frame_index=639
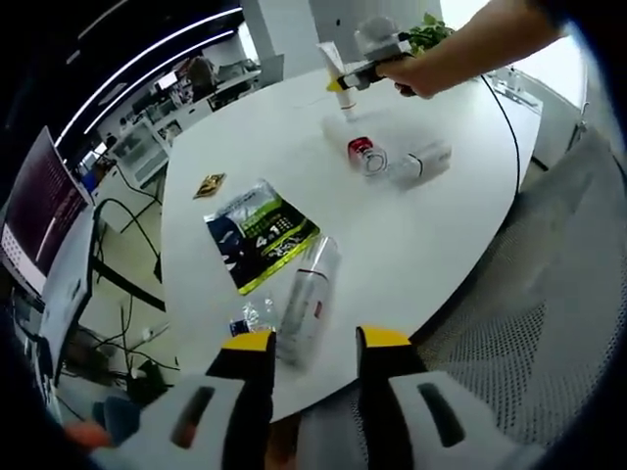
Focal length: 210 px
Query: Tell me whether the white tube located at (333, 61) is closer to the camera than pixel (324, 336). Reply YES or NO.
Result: NO.
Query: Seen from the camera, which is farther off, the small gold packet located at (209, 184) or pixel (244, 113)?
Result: pixel (244, 113)
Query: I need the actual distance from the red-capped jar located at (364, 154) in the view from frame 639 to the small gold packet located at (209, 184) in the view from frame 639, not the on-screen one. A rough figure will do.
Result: Looks like 30cm.
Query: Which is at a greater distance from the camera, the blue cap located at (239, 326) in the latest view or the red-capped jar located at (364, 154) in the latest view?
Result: I think the red-capped jar.
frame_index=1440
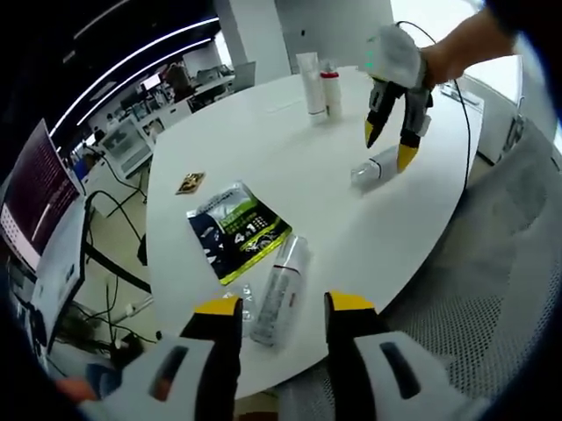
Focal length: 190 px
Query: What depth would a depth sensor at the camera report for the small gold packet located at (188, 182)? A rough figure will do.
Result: That's 38cm.
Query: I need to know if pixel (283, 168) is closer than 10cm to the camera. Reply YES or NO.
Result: NO.
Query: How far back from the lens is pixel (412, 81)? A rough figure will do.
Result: 13cm from the camera.
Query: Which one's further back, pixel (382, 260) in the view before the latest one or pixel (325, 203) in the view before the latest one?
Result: That would be pixel (325, 203) in the view before the latest one.
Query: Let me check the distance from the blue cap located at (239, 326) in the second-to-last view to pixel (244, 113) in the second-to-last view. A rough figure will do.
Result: It's about 73cm.
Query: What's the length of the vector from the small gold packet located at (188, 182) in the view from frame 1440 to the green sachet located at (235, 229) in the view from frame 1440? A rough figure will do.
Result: Best guess: 21cm.
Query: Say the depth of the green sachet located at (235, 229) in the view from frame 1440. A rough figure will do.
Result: Estimated at 26cm.
